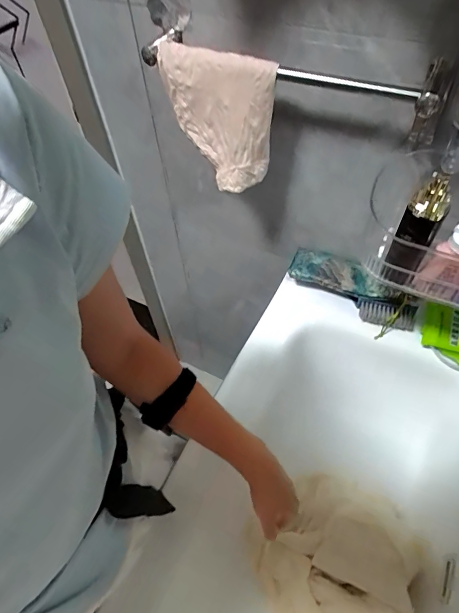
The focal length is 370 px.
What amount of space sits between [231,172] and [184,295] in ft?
1.537

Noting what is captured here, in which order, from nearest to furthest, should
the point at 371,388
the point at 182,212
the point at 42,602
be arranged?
the point at 42,602 < the point at 371,388 < the point at 182,212

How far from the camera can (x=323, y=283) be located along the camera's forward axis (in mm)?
674

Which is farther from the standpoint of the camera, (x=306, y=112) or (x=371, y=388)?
(x=371, y=388)

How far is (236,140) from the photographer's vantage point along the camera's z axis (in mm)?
530

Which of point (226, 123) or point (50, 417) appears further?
point (226, 123)

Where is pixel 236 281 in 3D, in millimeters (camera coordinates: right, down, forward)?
(16, -59, 882)

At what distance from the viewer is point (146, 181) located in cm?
78.5

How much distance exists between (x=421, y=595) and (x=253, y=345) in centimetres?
41.7

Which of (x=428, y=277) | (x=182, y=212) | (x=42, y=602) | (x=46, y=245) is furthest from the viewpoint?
(x=182, y=212)

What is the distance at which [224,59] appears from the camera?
18.40 inches

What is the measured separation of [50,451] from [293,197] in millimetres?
539

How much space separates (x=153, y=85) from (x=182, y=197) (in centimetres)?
21.3

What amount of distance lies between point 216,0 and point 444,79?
0.303 metres

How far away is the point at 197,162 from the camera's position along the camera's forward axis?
2.254ft

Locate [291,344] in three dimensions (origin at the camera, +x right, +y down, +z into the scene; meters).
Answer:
(0.111, 0.069, 0.674)

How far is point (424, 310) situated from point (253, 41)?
495 mm

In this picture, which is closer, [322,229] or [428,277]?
[428,277]

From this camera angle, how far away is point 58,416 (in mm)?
230

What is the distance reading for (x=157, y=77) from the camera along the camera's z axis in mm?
600

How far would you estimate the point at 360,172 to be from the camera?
1.739ft

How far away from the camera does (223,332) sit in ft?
3.282

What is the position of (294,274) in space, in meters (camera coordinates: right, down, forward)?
(0.120, -0.058, 0.692)
